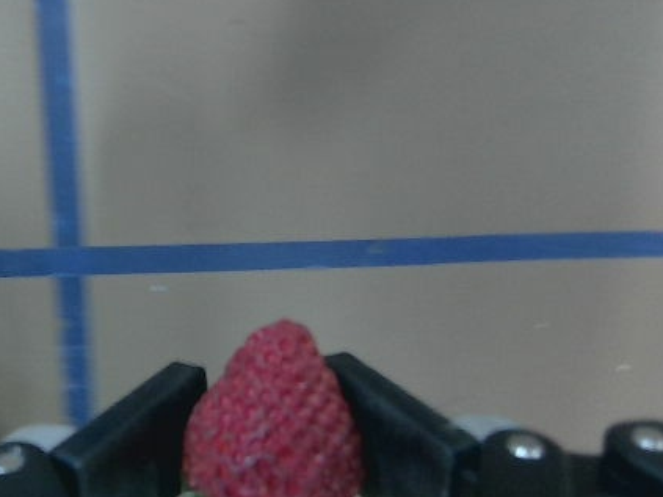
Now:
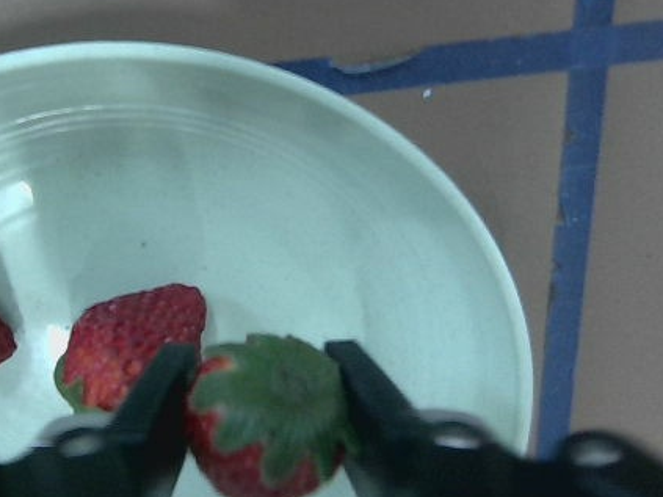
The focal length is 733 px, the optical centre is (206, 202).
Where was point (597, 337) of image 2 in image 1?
hidden
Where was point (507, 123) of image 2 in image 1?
[5, 310]
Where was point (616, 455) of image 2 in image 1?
on the gripper
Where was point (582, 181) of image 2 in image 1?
[73, 356]
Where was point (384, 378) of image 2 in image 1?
on the gripper
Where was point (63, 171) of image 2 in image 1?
out of view
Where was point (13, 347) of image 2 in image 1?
out of view
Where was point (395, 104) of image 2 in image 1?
out of view
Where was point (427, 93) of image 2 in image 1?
out of view
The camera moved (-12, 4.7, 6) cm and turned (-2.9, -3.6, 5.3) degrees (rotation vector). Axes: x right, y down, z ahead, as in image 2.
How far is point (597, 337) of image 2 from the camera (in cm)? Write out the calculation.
Match in image 1: hidden, so can't triangulate
Depth by eye ≈ 20.4 cm
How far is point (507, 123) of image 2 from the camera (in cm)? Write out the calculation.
Match in image 1: (5, 310)
Lens distortion: small
Without the rotation = (5, 310) rotated by (2.9, 3.6, -5.3) degrees = (64, 287)
Shift in x = 64 - 507 = -443 px
Pixels from centre = 64 - 206 = -142 px
Depth = (focal length × move right - pixels from centre × move ahead) / shift = (733 × (-12) - (-142) × 6) / (-443) = (-8796 - (-852)) / (-443) = -7944 / (-443) = 17.9 cm
